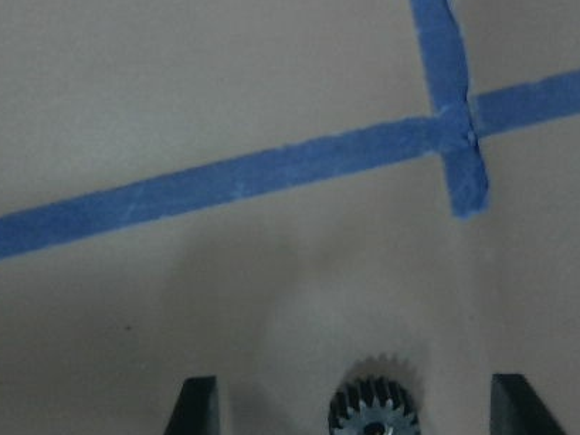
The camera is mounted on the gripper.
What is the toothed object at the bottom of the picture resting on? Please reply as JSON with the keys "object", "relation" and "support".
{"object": "dark toothed gear", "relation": "on", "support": "flat greyish-tan surface"}
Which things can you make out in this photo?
I can see strips of tape crossing on a flat surface, a small gear-like part, and two dark gripper tips at the bottom edge.
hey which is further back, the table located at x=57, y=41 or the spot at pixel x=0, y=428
I think the spot at pixel x=0, y=428.
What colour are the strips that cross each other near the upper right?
The crossing strips are blue.
